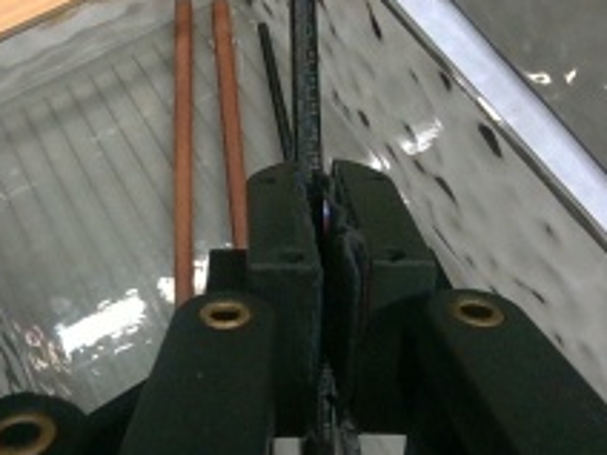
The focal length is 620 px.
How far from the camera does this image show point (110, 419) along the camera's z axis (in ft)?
0.212

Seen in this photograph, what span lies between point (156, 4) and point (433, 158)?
0.139m

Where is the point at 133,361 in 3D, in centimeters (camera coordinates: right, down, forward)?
(-5.9, 4.6, 21.3)

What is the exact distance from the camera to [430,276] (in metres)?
0.081

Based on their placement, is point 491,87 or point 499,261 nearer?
point 499,261

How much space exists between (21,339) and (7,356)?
0.016 meters

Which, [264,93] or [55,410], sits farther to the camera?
[264,93]

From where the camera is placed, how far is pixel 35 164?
0.240 m

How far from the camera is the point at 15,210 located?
0.233 meters

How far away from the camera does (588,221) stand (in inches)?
6.16

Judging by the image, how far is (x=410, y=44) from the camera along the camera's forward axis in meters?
0.181

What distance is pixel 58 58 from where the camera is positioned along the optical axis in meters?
0.253

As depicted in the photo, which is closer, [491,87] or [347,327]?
[347,327]

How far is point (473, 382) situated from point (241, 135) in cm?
19.1

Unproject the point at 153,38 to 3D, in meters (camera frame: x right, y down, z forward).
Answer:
(-0.066, -0.083, 0.264)

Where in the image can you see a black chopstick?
(304, 10)

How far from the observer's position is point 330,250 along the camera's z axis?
0.304ft

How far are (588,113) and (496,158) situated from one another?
85 millimetres
